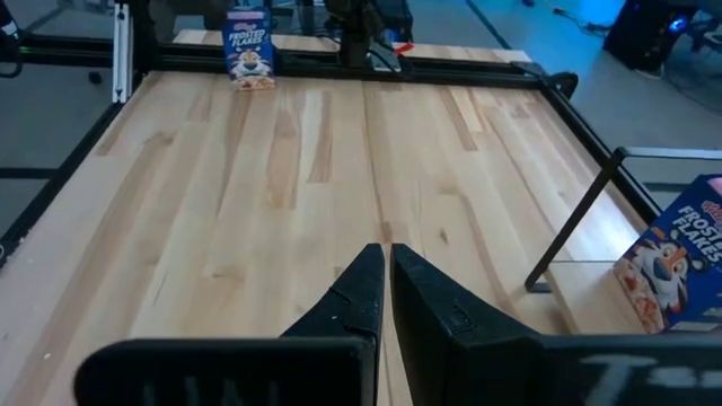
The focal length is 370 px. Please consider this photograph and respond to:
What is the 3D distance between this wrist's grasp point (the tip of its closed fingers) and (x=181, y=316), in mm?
294

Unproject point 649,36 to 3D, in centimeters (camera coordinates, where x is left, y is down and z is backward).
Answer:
(-242.9, -138.4, -304.1)

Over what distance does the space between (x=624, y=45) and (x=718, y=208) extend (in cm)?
392.5

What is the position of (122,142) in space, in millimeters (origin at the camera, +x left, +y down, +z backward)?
(320, -82, -499)

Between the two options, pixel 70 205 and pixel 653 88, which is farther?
pixel 653 88

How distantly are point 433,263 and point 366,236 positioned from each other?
0.080 m

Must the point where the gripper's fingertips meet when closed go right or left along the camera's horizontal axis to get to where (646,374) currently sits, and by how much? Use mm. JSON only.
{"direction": "right", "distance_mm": 17}

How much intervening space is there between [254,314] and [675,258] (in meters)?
0.356

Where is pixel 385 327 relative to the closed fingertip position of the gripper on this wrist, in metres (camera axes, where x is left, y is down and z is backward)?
(-0.016, 0.098, -0.235)

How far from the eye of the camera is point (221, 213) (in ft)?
1.388

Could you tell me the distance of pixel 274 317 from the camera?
0.341m

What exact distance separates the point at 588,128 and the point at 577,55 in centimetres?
324.5

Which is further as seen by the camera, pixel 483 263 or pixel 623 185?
pixel 623 185

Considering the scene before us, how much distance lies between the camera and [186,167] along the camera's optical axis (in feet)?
1.556

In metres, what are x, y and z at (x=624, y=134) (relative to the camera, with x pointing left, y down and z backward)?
(-1.699, -0.435, -2.325)

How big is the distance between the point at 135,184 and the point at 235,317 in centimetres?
22.9

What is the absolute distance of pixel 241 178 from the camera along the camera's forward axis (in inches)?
18.42

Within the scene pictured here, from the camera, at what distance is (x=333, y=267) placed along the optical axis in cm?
38.5

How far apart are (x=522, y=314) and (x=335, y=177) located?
0.882 ft

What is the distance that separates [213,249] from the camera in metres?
0.388

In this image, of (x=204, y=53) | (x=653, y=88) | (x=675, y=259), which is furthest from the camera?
(x=653, y=88)

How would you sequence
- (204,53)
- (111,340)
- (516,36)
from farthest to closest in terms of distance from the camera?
1. (516,36)
2. (204,53)
3. (111,340)

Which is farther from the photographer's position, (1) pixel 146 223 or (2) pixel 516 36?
(2) pixel 516 36

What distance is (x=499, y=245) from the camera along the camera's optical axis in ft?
1.400

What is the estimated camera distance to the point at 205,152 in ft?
1.634

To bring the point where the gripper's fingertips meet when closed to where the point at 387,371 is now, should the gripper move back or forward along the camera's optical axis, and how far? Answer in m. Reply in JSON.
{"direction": "forward", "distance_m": 0.207}

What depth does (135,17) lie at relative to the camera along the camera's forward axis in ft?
1.926
